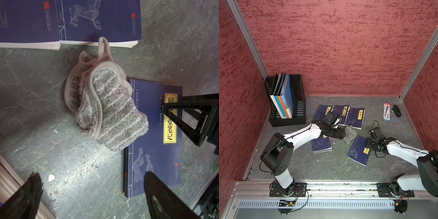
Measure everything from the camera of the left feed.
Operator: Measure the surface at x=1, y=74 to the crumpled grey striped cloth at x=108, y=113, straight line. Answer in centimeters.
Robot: Roughly 13.5 cm.
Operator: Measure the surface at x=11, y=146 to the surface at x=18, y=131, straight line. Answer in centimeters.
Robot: Roughly 1.8 cm.
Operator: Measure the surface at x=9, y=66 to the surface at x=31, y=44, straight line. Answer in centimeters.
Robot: Roughly 3.7 cm.
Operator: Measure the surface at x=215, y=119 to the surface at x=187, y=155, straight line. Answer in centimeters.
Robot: Roughly 15.0 cm.
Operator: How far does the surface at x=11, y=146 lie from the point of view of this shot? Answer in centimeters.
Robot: I'd say 13.5 cm.
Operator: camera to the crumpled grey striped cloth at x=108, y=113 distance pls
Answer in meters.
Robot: Its depth is about 0.147 m.
